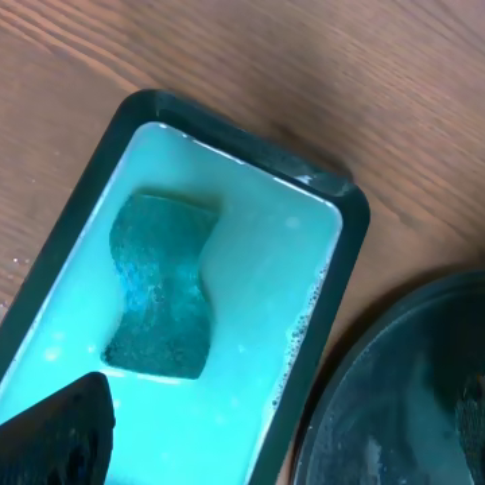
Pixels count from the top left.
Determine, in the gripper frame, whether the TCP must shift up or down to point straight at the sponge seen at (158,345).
down
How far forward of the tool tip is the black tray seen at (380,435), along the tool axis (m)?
0.161 meters
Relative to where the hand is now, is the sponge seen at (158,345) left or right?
left
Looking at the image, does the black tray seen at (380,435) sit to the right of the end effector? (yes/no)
yes
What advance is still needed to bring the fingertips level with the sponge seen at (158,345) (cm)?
15.0 centimeters
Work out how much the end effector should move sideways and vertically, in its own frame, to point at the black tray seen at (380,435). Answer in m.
0.072 meters to the right / 0.204 meters down
